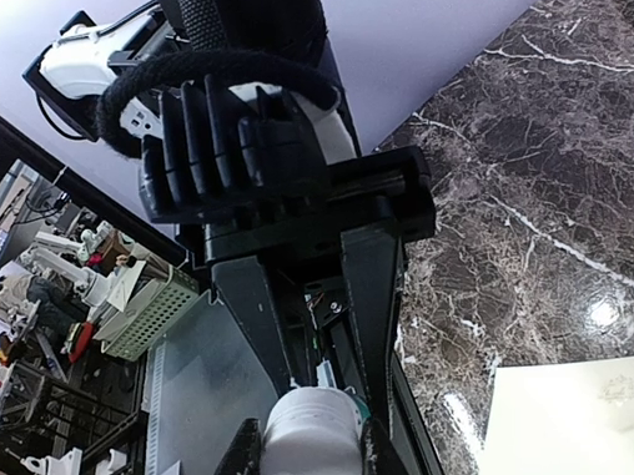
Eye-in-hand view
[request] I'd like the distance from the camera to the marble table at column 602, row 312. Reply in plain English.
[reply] Around 292 mm.
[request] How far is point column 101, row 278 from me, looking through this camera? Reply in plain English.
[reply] 1238 mm, roughly.
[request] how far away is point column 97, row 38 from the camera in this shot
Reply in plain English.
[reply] Estimated at 280 mm.
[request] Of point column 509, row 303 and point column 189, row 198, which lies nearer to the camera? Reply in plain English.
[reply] That would be point column 189, row 198.
